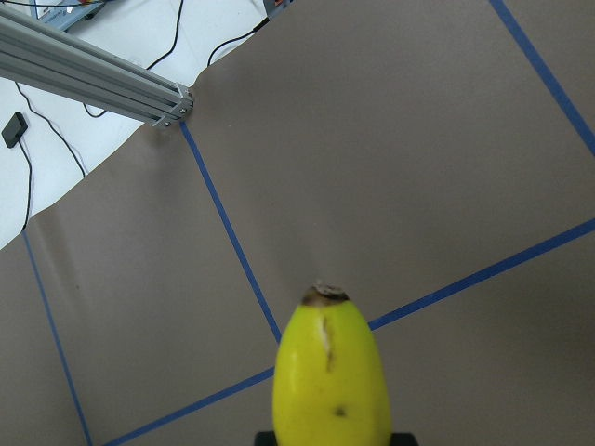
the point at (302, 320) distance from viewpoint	0.149 meters
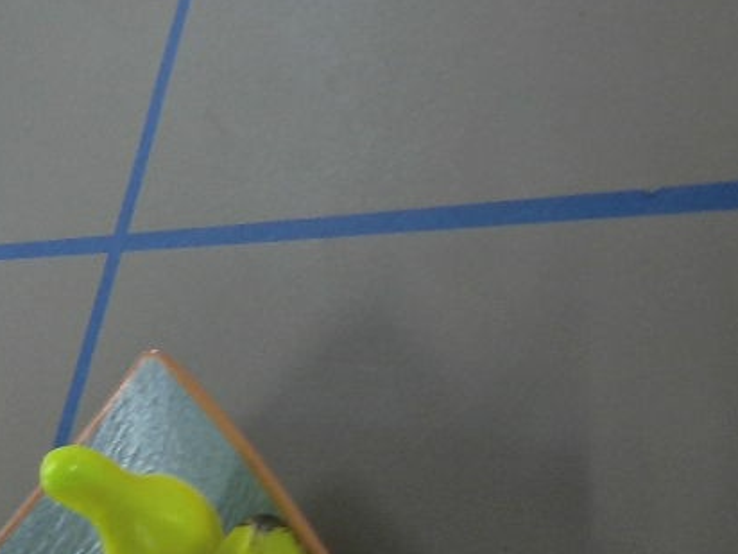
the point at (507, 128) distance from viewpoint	0.329 meters
